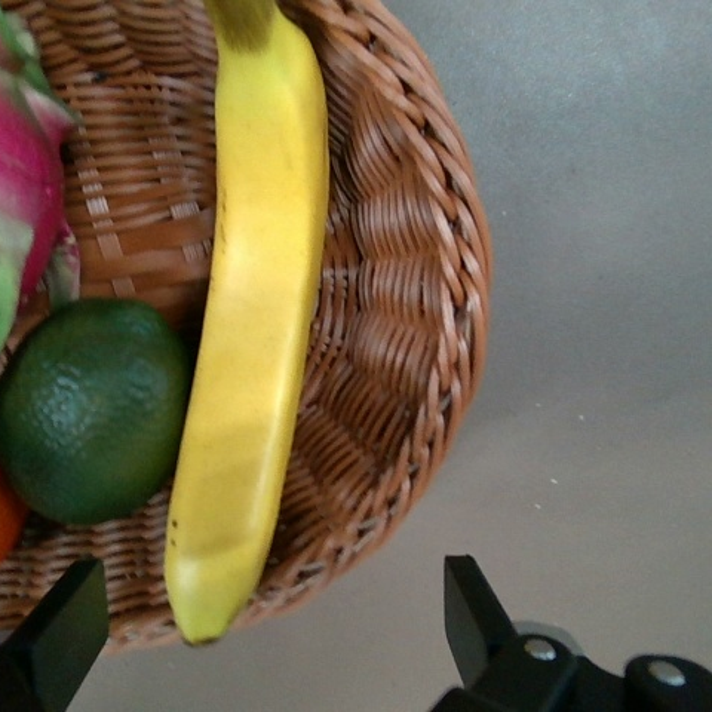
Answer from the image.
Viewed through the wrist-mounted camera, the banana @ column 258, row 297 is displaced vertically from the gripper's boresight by 76 millimeters up.
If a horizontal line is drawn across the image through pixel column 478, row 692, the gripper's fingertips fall above it.
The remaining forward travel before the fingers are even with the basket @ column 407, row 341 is 35 millimeters.
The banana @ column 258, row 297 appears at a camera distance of 183 millimeters.
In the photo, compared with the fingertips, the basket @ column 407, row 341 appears higher.
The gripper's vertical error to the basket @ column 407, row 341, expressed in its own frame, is 62 millimeters up.
